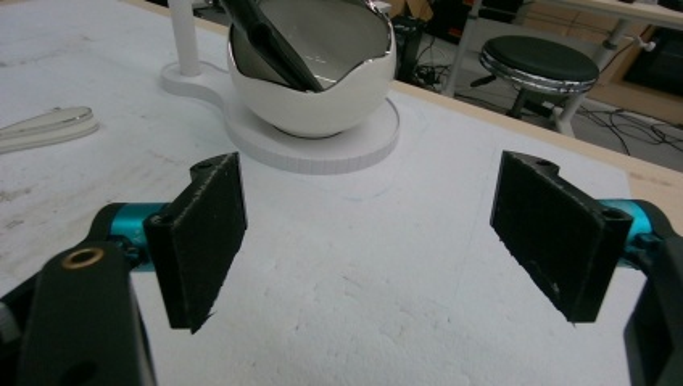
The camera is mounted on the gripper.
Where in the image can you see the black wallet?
Not in the image.
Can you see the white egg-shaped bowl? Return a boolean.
True
